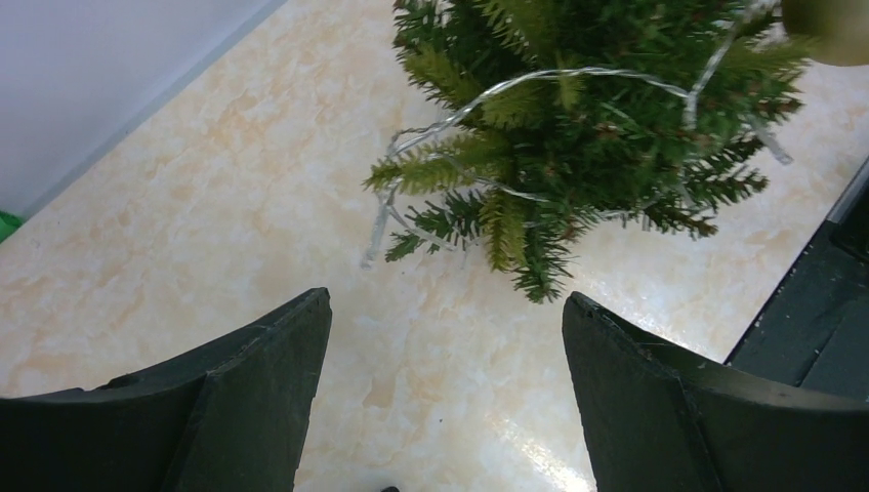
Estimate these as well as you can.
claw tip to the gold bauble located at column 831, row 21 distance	18.1 cm.
